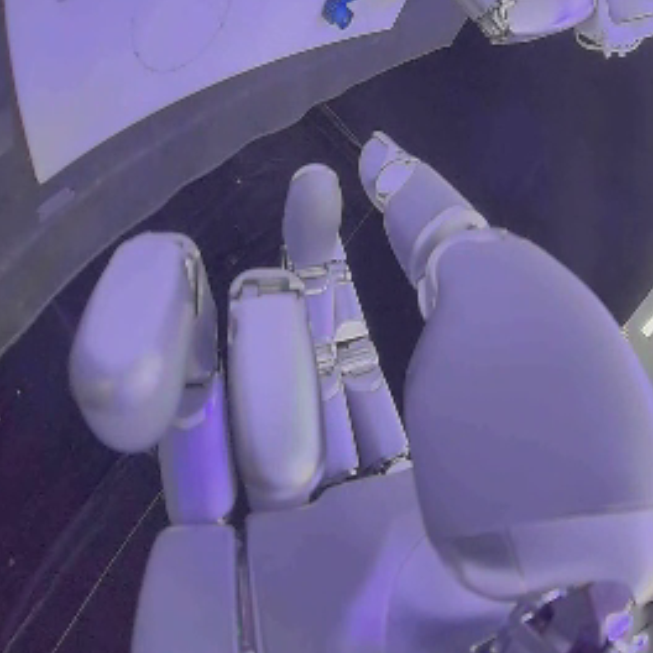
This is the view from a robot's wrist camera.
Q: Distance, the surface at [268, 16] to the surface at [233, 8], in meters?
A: It's about 0.037 meters.
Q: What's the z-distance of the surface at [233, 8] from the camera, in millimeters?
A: Estimated at 180 millimeters.
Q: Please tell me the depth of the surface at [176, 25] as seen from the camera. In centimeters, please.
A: Estimated at 15.8 centimeters.
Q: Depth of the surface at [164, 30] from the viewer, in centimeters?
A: 15.4 centimeters, roughly.
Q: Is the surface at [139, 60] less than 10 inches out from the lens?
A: yes
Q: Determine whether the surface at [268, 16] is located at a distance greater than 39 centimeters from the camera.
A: no
